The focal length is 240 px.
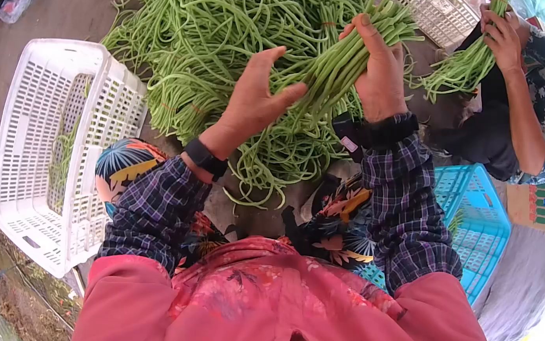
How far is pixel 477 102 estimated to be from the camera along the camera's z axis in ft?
3.000

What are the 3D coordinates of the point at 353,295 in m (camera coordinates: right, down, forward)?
(0.089, 0.138, 0.228)

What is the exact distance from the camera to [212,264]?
0.393 m

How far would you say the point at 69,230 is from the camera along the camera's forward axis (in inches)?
16.84

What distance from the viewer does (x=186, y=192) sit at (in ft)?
0.916

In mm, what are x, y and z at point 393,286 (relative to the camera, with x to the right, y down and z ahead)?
(152, 148, 249)

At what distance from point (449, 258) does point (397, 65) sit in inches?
9.64

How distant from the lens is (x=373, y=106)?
0.271 meters

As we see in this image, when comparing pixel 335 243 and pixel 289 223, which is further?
pixel 289 223

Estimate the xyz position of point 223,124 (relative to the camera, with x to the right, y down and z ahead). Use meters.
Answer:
(-0.060, -0.056, 0.289)

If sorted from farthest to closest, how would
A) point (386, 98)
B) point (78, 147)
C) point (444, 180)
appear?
1. point (444, 180)
2. point (78, 147)
3. point (386, 98)

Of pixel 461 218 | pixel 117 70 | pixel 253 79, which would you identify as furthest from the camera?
pixel 461 218

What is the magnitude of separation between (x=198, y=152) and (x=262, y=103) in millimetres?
98

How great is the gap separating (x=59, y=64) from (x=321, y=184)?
104.4 centimetres

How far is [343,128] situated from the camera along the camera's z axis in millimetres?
311

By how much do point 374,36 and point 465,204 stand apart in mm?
917

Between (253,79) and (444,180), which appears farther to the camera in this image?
(444,180)

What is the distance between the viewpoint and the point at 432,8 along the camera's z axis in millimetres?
710

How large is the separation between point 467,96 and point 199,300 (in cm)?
124.9

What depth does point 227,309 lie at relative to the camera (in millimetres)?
230

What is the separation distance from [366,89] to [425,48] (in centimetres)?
98.1

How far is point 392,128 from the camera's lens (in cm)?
25.9

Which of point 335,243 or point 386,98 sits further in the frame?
point 335,243
